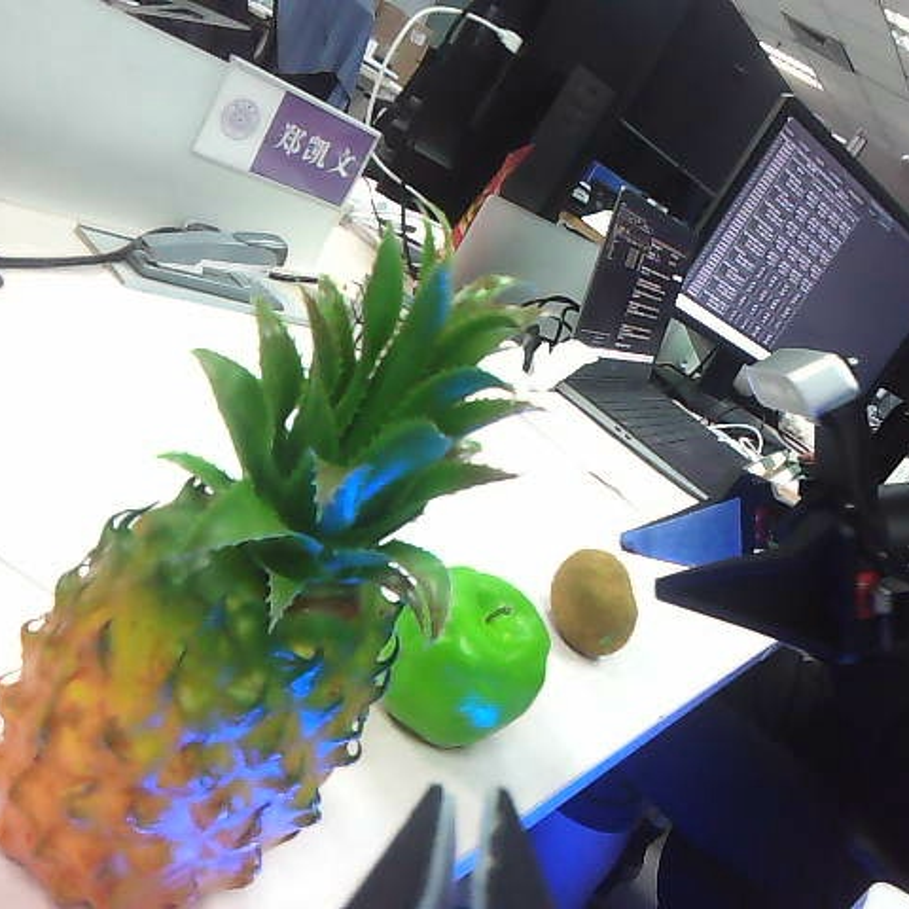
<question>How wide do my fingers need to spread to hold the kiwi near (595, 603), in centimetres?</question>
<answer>~5.7 centimetres.</answer>
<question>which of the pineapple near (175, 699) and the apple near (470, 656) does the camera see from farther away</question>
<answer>The apple.</answer>
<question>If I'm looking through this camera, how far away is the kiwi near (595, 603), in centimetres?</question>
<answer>~53.7 centimetres.</answer>
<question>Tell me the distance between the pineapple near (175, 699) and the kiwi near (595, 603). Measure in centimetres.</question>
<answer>~34.7 centimetres.</answer>
